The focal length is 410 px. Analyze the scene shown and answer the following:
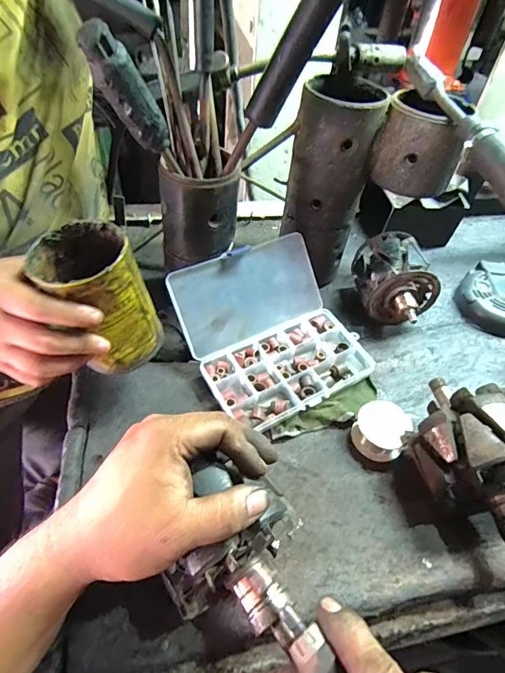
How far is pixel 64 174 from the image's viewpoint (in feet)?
1.38

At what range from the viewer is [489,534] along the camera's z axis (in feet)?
1.21

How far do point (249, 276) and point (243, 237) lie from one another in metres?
0.17

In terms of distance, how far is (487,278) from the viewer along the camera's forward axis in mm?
562

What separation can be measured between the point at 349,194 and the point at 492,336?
264mm

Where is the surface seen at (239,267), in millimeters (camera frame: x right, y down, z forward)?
(-15, -79, 471)

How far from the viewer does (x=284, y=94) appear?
34.9cm

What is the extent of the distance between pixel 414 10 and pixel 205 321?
748 millimetres

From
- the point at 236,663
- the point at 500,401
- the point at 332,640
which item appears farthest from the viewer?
the point at 500,401

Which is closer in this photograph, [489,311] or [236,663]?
[236,663]

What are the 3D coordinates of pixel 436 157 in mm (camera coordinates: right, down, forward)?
(185, -179, 412)

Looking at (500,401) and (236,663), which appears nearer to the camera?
(236,663)

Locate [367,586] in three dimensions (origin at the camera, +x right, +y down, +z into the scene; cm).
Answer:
(9.4, 20.4, 33.7)

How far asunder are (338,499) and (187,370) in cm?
20.5

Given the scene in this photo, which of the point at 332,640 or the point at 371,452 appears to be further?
the point at 371,452

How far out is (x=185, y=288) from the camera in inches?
17.25

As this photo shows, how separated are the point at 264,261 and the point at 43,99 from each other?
267mm

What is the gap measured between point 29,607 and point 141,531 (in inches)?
3.13

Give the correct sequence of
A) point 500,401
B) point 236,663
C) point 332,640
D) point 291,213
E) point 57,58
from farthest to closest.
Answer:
point 291,213 > point 57,58 > point 500,401 > point 236,663 > point 332,640

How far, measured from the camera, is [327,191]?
45.3 centimetres

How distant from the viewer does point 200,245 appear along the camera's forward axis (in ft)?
1.44

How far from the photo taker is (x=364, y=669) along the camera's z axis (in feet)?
0.71

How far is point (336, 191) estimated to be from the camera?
0.46 metres
